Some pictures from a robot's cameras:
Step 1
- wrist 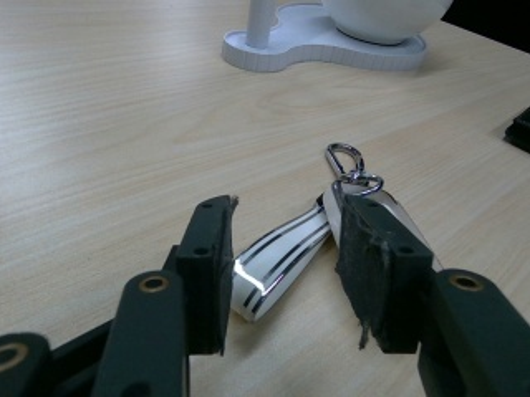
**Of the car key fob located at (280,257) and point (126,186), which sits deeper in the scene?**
point (126,186)

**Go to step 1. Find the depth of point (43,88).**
around 9.1 in

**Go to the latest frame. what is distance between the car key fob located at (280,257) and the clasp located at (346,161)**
around 4.3 in

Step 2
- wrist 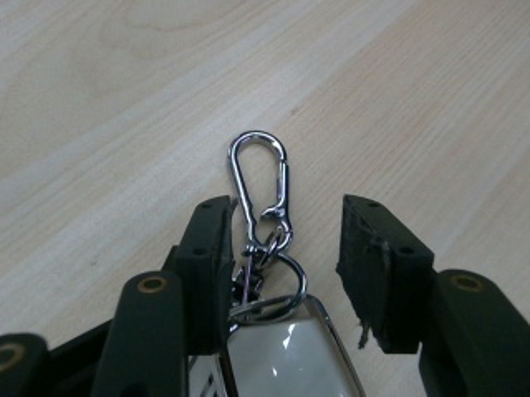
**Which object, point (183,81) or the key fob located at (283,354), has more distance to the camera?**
point (183,81)

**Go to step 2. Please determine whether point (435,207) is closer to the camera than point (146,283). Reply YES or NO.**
NO

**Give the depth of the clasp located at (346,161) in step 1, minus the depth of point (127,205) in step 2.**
3.9 in

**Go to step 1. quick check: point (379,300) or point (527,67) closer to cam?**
point (379,300)

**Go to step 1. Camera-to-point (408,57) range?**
around 13.9 in

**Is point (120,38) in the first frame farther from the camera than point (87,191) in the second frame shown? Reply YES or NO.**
YES

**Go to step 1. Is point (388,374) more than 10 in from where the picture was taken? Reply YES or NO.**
NO

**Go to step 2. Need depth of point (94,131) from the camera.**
around 5.0 in

